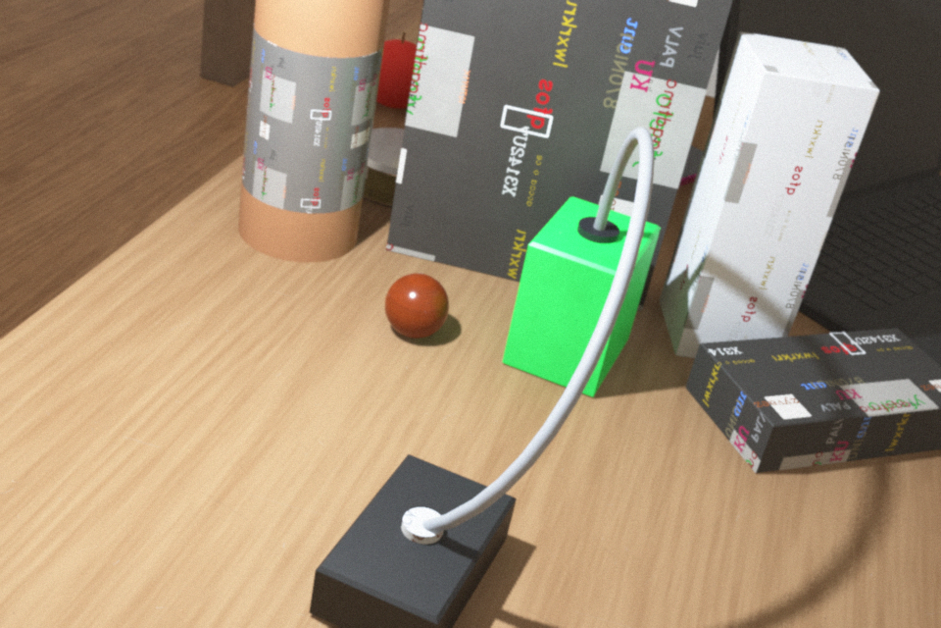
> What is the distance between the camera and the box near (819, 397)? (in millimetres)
758 millimetres.
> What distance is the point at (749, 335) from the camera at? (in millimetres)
834 millimetres.
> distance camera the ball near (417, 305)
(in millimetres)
777 millimetres.
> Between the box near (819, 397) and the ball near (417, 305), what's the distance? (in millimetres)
261 millimetres.
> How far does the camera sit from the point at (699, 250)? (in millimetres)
819 millimetres.
